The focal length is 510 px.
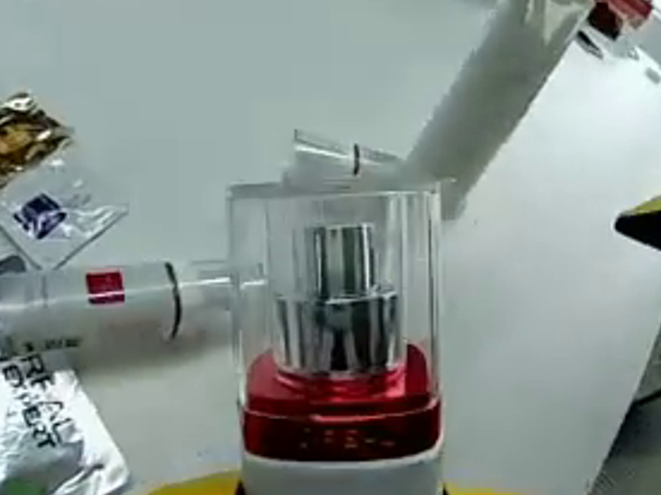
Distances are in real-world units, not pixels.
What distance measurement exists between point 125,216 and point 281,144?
0.126 meters

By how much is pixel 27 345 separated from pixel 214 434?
0.089 m

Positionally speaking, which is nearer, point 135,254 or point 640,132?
point 135,254

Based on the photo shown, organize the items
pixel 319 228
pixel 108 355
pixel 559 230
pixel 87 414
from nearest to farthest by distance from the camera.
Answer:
pixel 319 228 < pixel 87 414 < pixel 108 355 < pixel 559 230

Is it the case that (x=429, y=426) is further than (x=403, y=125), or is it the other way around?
(x=403, y=125)

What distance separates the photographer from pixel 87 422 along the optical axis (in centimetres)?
18.3

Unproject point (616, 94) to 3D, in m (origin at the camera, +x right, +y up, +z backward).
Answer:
(0.550, 0.298, -0.832)

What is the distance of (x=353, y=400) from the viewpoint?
0.284ft

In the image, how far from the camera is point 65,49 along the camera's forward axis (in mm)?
327

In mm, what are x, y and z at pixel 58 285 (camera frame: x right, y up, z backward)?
(-110, -15, -184)

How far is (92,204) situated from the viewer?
0.253m

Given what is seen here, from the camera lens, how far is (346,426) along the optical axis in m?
0.084

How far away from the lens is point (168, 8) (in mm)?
413

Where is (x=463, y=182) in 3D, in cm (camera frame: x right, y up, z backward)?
(6.4, 3.2, -23.9)

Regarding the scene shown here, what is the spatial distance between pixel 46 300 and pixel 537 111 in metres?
0.573

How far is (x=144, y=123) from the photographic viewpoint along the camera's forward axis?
308 mm

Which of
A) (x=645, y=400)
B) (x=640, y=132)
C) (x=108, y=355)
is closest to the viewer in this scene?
(x=108, y=355)

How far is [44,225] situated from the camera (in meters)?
0.232

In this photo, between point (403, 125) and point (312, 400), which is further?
point (403, 125)

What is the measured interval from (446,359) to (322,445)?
207 millimetres

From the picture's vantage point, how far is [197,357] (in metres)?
0.225

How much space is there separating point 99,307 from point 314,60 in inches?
12.75
